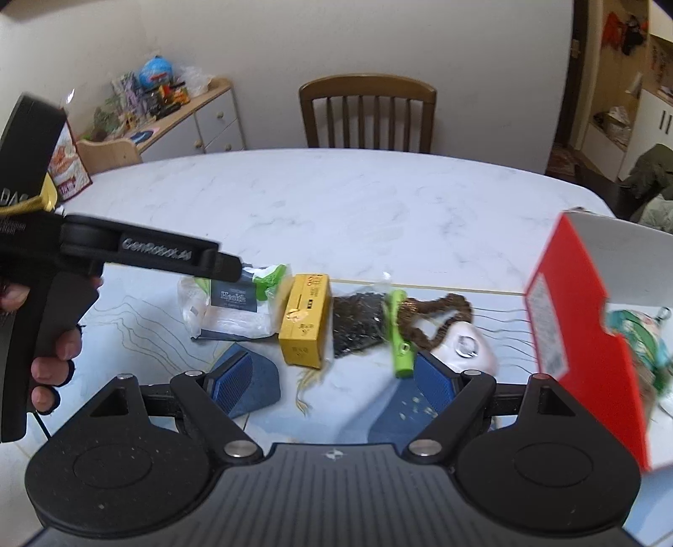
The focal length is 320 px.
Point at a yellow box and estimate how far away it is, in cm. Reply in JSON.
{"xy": [305, 319], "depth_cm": 24.6}
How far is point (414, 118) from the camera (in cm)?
94.7
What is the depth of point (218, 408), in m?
0.071
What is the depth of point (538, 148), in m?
1.002
